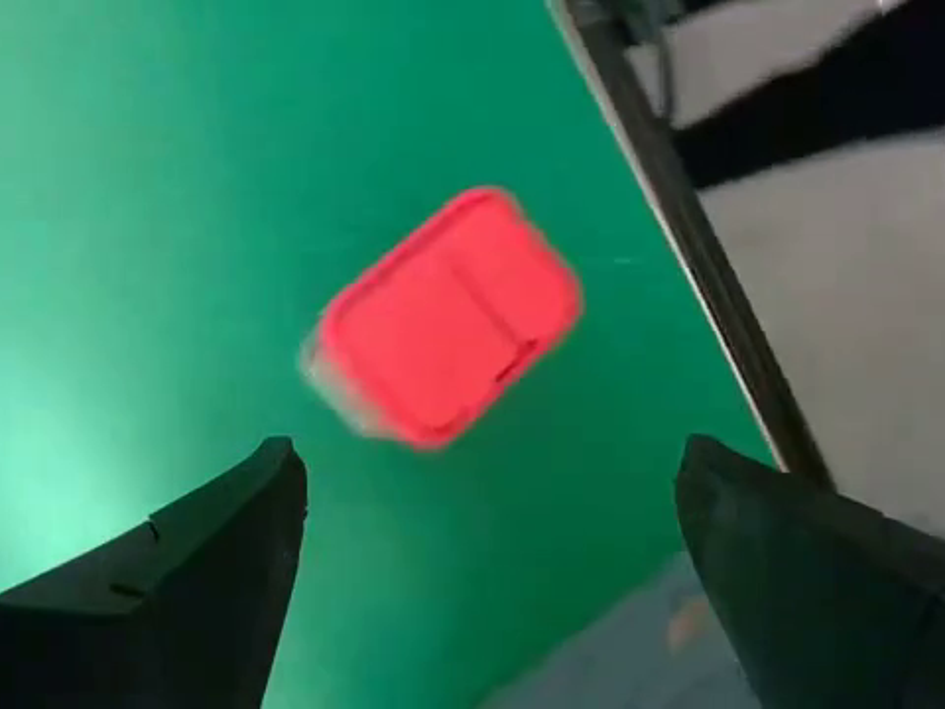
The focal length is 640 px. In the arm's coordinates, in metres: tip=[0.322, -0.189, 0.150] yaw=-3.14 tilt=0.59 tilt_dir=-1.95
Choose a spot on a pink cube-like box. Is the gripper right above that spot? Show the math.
Pink cube-like box: at (443, 314)
Spot straight below the gripper: (371, 480)
Offset right in the picture ≈ 0.004 m
Offset up in the picture ≈ 0.042 m
Picture right, in the arm's axes = (cos(yaw), sin(yaw)) = (cos(-3.14), sin(-3.14)) = (-1.000, -0.002)
Picture up, in the arm's axes = (-sin(yaw), cos(yaw)) = (0.002, -1.000)
Move = offset right × picture right + offset up × picture up = 0.004 × (-1.000, -0.002) + 0.042 × (0.002, -1.000) = (-0.004, -0.042) m
Goal = tip + move = (0.322, -0.189) + (-0.004, -0.042) = (0.318, -0.231) m
Distance to move = √((-0.004)² + (-0.042)²) = 0.042 m
Lined up (within 0.02 m)? 0.042 ≥ 0.02, so no
